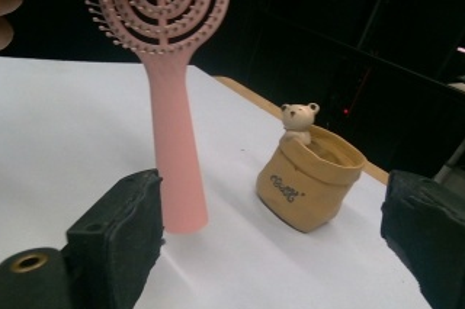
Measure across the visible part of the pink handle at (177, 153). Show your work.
Actual span ≈ 10.3 cm
Edges: (166, 62), (187, 233)
Span in pixels = sqrt((187 - 166)^2 + (233 - 62)^2) = 172 px
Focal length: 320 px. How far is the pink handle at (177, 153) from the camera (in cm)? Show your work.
Distance = focal length * actual span / span in pixels = 320 * 10.3 / 172 = 19.2 cm
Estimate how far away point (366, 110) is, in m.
1.80
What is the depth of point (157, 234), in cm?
8.9
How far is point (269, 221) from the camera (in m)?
0.29
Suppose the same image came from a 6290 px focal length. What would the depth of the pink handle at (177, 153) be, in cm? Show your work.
Distance = focal length * actual span / span in pixels = 6290 * 10.3 / 172 = 376.7 cm
